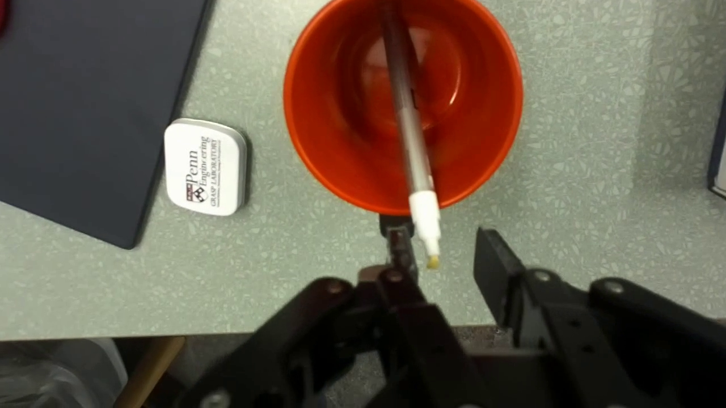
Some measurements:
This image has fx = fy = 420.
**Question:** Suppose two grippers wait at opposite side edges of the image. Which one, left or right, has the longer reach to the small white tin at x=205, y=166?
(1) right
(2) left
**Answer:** (1)

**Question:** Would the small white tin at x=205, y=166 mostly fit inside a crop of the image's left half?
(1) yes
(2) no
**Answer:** (1)

